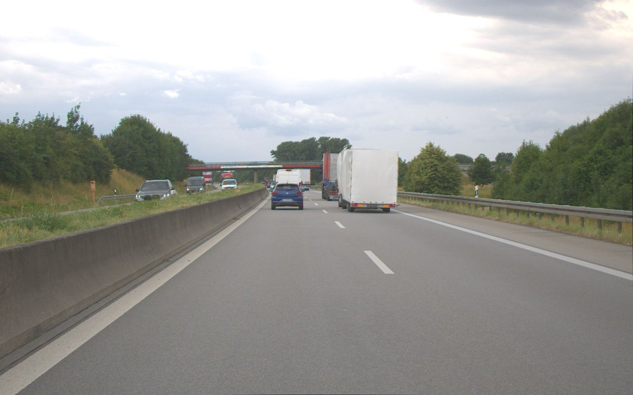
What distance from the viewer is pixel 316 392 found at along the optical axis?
8.05 metres

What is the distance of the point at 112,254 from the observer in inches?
612

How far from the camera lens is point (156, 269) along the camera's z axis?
18.4 m

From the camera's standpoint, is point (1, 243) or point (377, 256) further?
point (377, 256)

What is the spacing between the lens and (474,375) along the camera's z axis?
8806 mm

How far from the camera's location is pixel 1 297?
32.6ft

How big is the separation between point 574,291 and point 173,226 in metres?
9.66

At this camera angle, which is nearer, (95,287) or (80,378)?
(80,378)

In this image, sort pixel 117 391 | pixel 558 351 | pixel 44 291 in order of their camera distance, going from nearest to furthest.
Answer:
pixel 117 391 → pixel 558 351 → pixel 44 291

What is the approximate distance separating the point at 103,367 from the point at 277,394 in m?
1.80

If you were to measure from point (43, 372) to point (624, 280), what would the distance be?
10821 millimetres

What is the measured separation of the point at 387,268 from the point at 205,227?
10480 millimetres

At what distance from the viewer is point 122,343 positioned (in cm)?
1034

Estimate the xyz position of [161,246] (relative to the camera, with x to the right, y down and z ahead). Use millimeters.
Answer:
(-2753, 949, 20306)

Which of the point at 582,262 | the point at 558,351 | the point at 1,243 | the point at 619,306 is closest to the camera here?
the point at 558,351

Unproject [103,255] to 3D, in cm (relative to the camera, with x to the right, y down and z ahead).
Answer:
(-278, 81, 1486)

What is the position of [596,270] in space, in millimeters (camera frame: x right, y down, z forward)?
(4730, 1277, 18909)

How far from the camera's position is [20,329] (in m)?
10.0

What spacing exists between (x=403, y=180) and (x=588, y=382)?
44036mm

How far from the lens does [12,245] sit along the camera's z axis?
11618 mm

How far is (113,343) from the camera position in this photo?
10.3 metres

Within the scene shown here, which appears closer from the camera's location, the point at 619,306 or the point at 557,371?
the point at 557,371

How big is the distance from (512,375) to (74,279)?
5997 millimetres
